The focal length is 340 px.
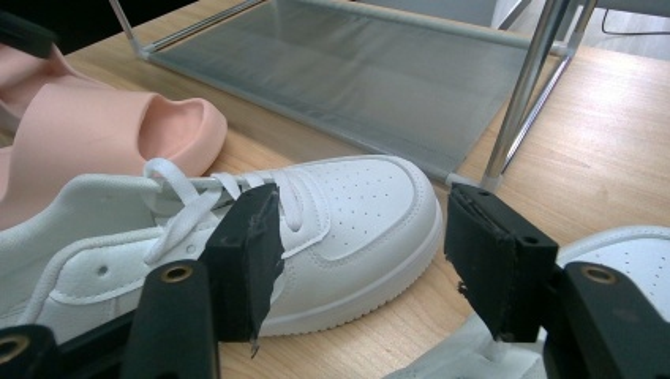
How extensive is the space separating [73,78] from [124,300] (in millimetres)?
319

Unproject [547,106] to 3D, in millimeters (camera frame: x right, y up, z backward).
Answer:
(206, 80, -329)

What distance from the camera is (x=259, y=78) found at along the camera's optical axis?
40.4 centimetres

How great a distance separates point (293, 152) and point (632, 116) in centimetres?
31.1

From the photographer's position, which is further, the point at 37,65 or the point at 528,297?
the point at 37,65

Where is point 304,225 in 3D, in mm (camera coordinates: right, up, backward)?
(-15, -18, -171)

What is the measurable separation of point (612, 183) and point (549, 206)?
0.058 metres

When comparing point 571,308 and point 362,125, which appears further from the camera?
point 362,125

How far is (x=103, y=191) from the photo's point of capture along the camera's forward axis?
0.527 ft

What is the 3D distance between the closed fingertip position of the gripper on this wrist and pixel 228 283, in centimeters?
5.4

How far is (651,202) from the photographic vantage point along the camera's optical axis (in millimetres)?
246

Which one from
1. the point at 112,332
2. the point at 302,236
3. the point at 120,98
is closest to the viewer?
the point at 112,332

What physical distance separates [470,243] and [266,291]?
0.052 metres

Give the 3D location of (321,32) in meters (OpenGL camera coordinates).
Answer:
(-0.017, 0.217, -0.474)

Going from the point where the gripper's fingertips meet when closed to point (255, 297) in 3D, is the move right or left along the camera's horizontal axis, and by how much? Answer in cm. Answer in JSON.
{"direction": "left", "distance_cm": 2.6}

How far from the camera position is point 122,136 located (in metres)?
0.259

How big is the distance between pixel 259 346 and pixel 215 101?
27.6 cm

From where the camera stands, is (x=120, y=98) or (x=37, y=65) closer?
(x=120, y=98)

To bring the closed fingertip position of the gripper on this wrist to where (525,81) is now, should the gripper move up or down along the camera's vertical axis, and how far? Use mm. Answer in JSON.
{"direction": "up", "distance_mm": 65}

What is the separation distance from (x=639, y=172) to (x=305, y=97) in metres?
0.300

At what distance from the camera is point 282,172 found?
19.7cm

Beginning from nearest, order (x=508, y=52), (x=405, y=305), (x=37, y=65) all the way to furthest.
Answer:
(x=405, y=305) < (x=37, y=65) < (x=508, y=52)

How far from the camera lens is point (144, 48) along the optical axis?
1.565ft

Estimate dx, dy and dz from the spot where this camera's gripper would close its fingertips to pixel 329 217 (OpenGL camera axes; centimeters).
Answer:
(-1.1, -0.8, -6.5)

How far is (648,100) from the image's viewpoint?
1.062 feet

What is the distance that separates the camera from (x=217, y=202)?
6.85 inches

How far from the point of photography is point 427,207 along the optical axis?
196mm
